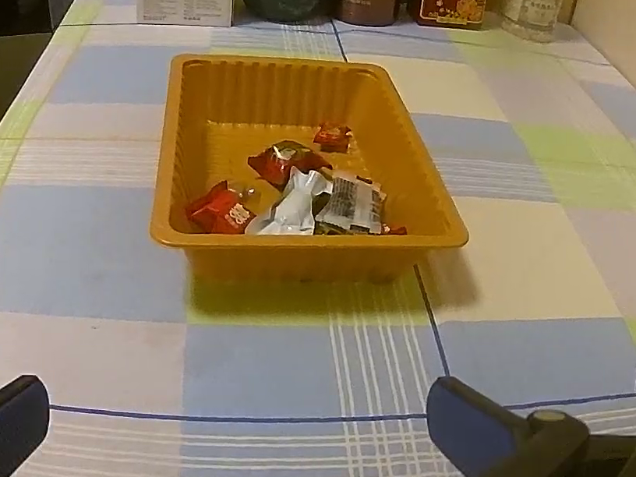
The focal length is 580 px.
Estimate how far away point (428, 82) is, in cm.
67.1
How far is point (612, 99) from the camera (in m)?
0.68
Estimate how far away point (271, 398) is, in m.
0.35
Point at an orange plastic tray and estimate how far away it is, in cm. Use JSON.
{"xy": [230, 107], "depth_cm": 57.1}
